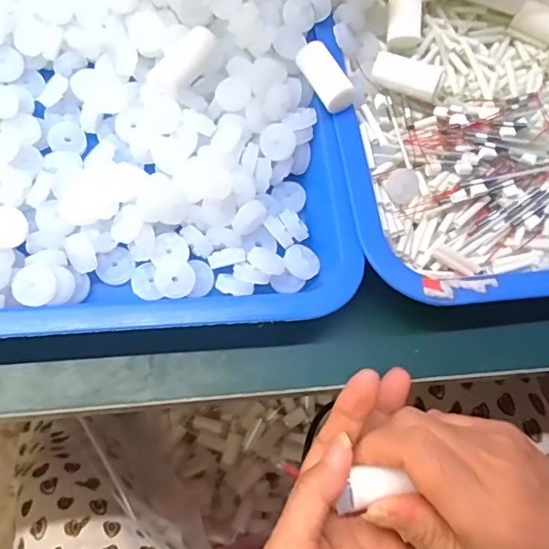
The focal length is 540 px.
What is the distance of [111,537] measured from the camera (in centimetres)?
47.9

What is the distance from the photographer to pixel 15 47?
1.066 ft

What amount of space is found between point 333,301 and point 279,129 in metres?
0.108

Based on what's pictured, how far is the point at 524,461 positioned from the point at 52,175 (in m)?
0.281

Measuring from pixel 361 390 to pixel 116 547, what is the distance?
331 millimetres

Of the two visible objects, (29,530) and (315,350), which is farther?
(29,530)

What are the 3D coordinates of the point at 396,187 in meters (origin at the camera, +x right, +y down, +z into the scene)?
(0.073, -0.052, 0.320)

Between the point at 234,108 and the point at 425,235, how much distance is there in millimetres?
137

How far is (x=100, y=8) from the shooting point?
12.94 inches

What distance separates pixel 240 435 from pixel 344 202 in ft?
1.680

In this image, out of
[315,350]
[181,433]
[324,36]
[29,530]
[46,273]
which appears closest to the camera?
[46,273]

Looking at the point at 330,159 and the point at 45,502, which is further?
the point at 45,502

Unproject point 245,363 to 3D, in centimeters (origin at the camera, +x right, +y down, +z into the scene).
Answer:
(-1.6, 4.9, 29.2)

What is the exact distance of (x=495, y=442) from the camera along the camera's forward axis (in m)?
0.253

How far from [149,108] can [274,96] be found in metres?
0.074

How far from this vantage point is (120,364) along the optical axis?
0.282 metres

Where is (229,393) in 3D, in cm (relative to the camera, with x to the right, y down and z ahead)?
(-2.4, 6.3, 28.6)

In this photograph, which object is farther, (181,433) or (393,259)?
(181,433)

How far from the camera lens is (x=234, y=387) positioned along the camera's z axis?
28.7 centimetres

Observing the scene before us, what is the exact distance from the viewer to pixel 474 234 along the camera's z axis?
32.7 centimetres

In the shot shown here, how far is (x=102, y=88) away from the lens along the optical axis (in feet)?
1.070

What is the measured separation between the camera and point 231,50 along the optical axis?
1.069ft

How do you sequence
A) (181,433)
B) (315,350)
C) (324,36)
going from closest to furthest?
1. (315,350)
2. (324,36)
3. (181,433)
